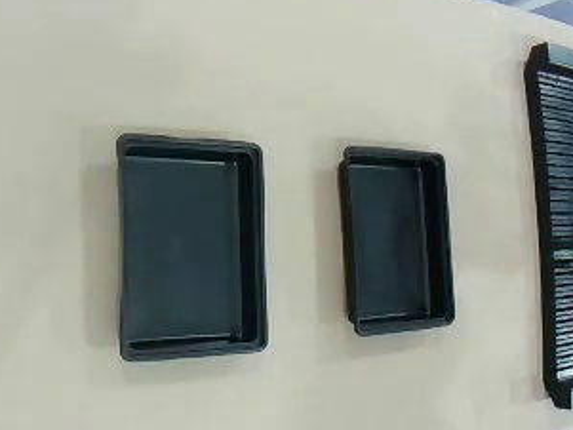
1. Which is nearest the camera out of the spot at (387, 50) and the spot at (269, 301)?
the spot at (269, 301)
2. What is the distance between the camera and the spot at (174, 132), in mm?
approximately 616 mm
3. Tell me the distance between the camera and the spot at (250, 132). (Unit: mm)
approximately 657 mm
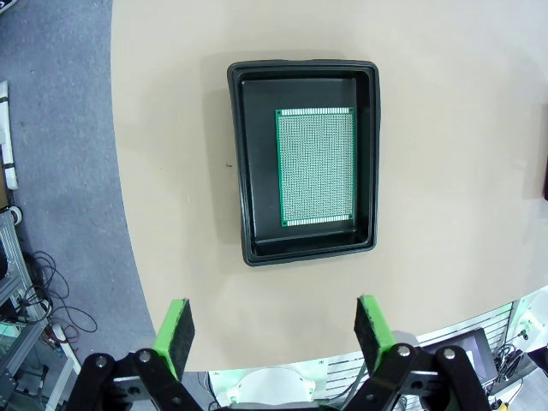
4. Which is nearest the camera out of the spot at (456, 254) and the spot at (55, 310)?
the spot at (456, 254)
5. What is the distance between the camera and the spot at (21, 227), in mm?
approximately 1080 mm
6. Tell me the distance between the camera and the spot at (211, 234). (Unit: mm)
approximately 315 mm
